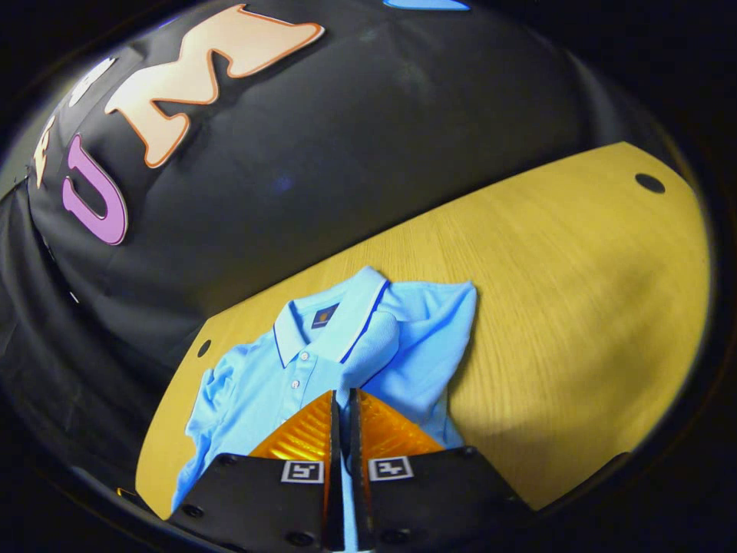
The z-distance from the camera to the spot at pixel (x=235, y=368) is 30.4cm.
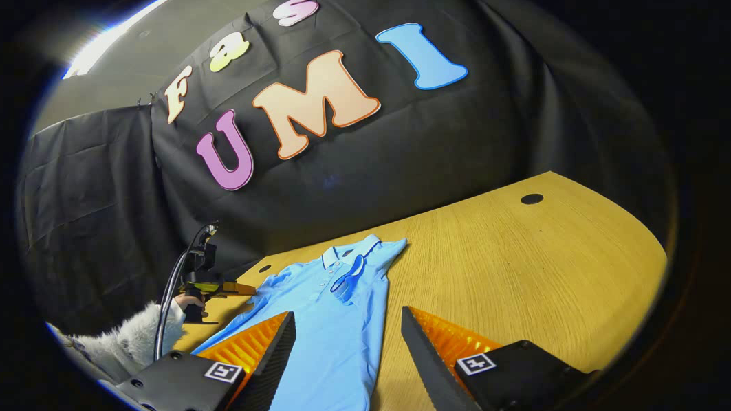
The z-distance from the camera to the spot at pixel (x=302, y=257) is 67.2cm.
